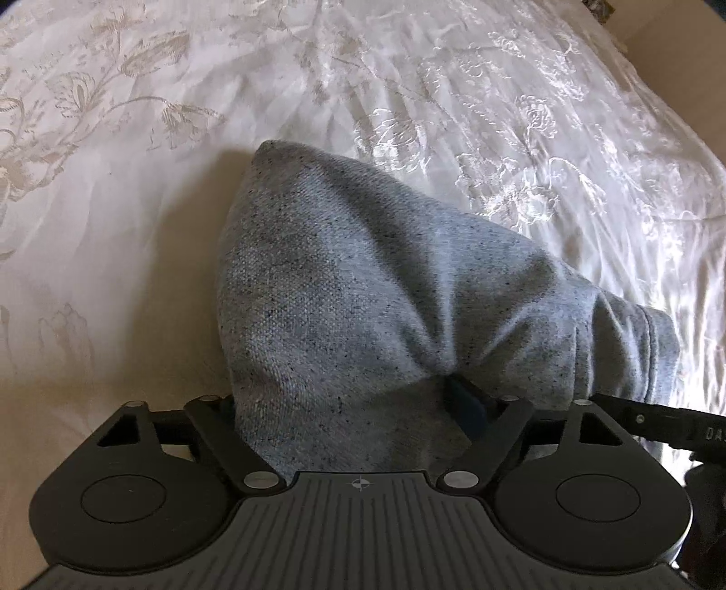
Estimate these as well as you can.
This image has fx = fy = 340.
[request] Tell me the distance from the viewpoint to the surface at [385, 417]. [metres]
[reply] about 0.130 metres
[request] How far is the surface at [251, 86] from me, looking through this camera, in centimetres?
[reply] about 17.0 centimetres
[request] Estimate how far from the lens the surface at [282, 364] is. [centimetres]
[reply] about 11.3 centimetres
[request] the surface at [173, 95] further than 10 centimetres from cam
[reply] yes
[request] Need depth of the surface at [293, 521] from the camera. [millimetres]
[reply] about 50 millimetres
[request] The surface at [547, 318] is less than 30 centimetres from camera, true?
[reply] yes
